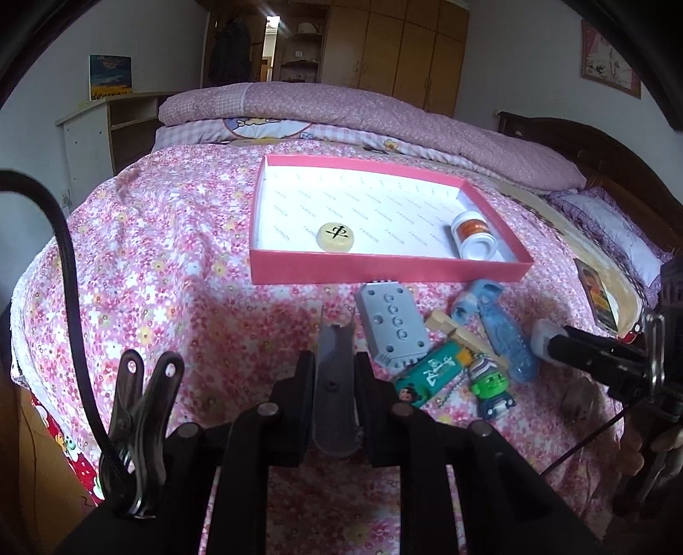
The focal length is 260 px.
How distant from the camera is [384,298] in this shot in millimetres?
186

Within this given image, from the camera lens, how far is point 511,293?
0.226 metres

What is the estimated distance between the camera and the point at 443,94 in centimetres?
223.2

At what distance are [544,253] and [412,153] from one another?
63.1cm

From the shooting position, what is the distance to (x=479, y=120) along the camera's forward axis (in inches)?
77.57

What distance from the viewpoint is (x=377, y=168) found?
30.3 cm

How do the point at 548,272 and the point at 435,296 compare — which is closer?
the point at 435,296

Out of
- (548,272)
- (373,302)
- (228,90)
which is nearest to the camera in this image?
(373,302)

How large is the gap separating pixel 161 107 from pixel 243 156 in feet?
1.880

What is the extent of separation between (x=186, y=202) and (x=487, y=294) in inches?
11.56

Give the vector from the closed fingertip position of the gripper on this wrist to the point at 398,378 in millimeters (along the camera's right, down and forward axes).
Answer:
(41, 18, 19)

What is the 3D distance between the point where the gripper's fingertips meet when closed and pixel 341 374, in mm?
20

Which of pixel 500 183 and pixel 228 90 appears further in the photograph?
pixel 500 183

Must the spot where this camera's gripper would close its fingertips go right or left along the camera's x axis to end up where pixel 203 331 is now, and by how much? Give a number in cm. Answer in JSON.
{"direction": "left", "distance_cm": 6.9}

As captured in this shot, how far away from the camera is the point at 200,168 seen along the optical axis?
1.194ft

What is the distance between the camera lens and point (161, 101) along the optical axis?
1.066 m

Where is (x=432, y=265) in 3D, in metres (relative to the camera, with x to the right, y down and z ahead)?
(0.079, -0.021, 0.191)

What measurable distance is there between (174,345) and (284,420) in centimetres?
9.4

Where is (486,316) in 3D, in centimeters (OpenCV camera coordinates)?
(13.1, 2.0, 19.2)

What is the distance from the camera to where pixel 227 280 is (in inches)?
7.11

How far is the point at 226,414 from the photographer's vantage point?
0.109 metres

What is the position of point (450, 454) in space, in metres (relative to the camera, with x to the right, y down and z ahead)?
(0.036, 0.049, 0.062)

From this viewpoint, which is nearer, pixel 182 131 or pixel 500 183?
pixel 182 131

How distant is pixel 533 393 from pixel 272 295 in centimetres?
22.2

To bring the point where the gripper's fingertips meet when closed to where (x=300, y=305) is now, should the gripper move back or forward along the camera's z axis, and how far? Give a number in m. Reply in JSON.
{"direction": "forward", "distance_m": 0.049}

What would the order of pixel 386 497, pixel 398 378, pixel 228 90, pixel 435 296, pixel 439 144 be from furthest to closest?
pixel 439 144 > pixel 228 90 > pixel 435 296 > pixel 398 378 > pixel 386 497

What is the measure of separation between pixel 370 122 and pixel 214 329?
808mm
